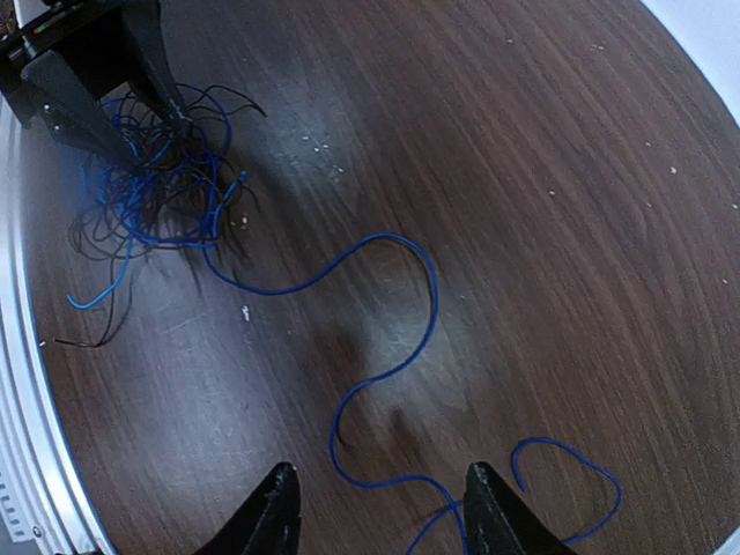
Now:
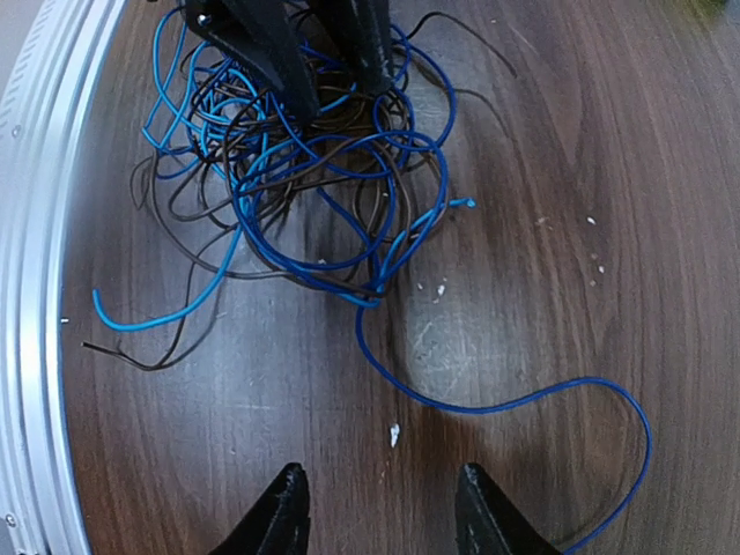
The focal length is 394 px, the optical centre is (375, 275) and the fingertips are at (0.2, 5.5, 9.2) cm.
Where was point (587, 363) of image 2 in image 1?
[352, 228]
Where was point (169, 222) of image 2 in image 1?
[95, 243]
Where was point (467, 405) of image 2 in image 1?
[287, 286]
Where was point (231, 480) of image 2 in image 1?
[165, 388]
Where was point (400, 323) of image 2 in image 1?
[232, 253]
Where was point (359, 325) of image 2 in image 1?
[208, 261]
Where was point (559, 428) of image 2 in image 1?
[354, 282]
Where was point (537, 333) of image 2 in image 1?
[311, 224]
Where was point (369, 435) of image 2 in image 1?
[231, 318]
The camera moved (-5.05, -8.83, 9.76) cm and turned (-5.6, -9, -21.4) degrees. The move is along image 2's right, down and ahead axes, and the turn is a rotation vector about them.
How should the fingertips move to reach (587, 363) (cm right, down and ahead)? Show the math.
Match in image 1: (352, 228)
Lens distortion: too large to triangulate
Depth ~ 14.7 cm
Right of the camera ~ 9.0 cm
Down from the camera ~ 3.7 cm
From the fingertips = (right, down, depth) - fingertips = (9.0, 3.7, 14.7) - (0.2, 5.5, 9.2) = (8.8, -1.8, 5.5) cm
Between the fingers? no
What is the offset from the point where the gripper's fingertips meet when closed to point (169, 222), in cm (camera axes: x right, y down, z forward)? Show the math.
Match in image 1: (95, 243)
Lens distortion: too large to triangulate
Depth ~ 17.0 cm
Right of the camera ~ -9.9 cm
Down from the camera ~ -2.5 cm
From the fingertips = (right, down, depth) - fingertips = (-9.9, -2.5, 17.0) - (0.2, 5.5, 9.2) = (-10.1, -8.0, 7.8) cm
Between the fingers? no
